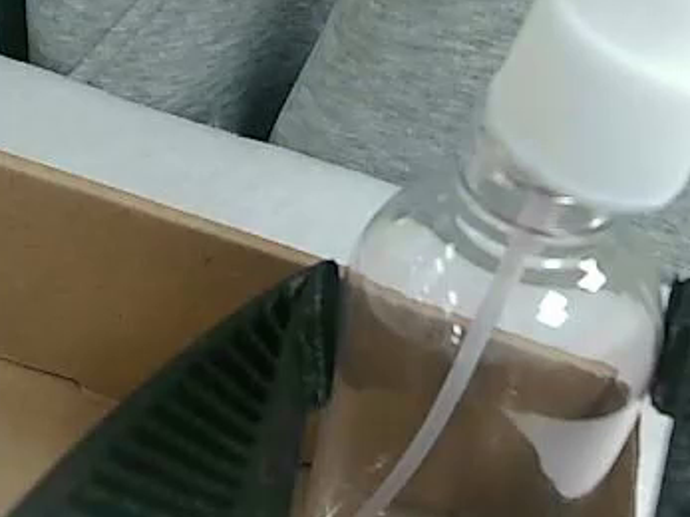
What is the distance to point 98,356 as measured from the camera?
192mm

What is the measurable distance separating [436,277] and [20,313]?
0.10 m

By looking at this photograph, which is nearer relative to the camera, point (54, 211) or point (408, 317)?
point (408, 317)

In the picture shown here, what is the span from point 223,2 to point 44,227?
123mm

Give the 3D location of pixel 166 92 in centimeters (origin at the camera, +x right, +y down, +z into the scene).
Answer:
(-5.8, -5.4, 29.2)

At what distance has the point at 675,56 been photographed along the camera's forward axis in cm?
9.0

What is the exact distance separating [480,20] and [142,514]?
0.18 metres

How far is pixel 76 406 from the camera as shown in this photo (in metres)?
0.19

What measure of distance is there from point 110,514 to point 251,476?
0.01 m

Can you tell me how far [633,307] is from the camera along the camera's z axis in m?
0.12

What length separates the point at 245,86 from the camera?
0.29m

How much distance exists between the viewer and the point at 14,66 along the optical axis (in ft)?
0.92

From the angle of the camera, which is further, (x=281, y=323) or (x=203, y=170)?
(x=203, y=170)

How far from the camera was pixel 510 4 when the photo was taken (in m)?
0.23

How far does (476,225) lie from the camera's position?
117 mm

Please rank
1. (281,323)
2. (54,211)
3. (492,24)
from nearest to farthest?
(281,323) → (54,211) → (492,24)

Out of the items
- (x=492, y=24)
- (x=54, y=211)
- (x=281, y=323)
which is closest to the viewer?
(x=281, y=323)

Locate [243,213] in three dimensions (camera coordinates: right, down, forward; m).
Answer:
(-0.028, -0.012, 0.250)

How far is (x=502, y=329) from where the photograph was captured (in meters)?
0.12

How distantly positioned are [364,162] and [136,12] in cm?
8.6

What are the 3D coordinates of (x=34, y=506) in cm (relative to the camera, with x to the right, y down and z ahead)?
(-2.6, 2.1, 8.2)

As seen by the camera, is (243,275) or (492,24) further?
(492,24)

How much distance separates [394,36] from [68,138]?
9.6cm
